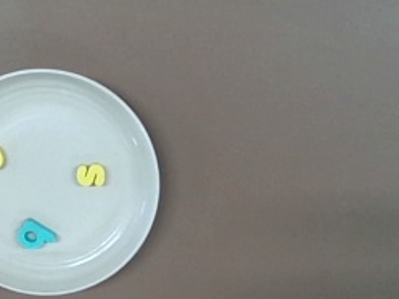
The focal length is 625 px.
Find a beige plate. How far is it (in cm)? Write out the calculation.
Pixel: (73, 262)
Endpoints: (44, 70), (44, 295)
Size in the image = 295 - 70 = 225 px
Physical size: about 19.9 cm
Distance from the camera = focal length * physical size / size in the image = 625 * 19.9 / 225 = 55.3 cm
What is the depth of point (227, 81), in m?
0.539
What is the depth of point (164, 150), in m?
0.551
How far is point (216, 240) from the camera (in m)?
0.565
